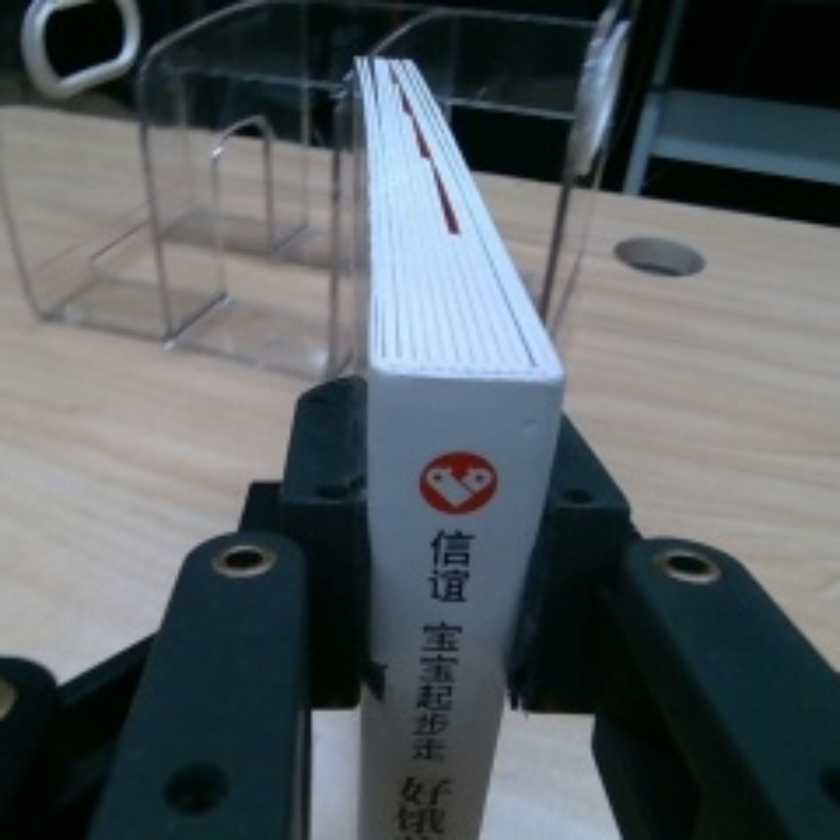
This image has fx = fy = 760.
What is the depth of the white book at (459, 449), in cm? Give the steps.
True span ~ 1.7 cm
Endpoints: (370, 449), (552, 449)
Span in the image = 552 - 370 = 182 px
Depth = focal length * true span / span in the image = 760 * 1.7 / 182 = 7.1 cm
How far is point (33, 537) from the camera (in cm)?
25.7
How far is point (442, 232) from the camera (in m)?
0.095
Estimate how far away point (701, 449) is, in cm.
29.5
